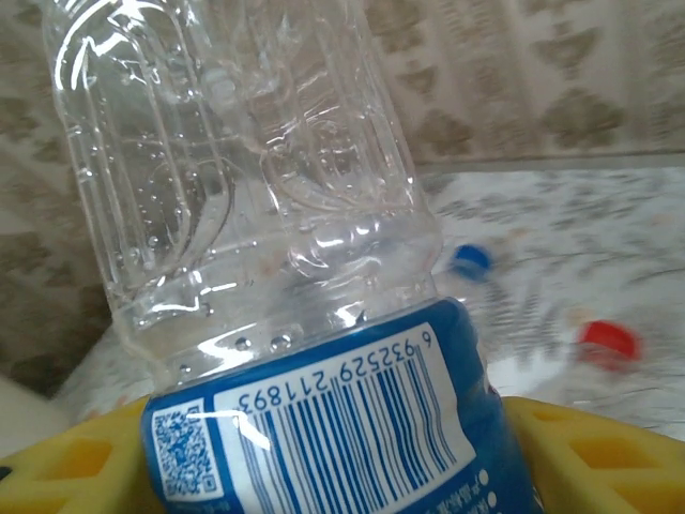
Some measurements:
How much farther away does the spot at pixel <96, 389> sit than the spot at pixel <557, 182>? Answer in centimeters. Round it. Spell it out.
nineteen centimetres
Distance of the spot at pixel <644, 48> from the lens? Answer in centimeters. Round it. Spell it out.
thirty centimetres
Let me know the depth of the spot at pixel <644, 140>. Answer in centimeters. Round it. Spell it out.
thirty-six centimetres
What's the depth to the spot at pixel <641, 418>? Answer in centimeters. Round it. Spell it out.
twenty-four centimetres
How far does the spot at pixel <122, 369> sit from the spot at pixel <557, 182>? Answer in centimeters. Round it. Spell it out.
fifty-seven centimetres
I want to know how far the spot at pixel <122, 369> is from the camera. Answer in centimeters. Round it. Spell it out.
fifty-six centimetres
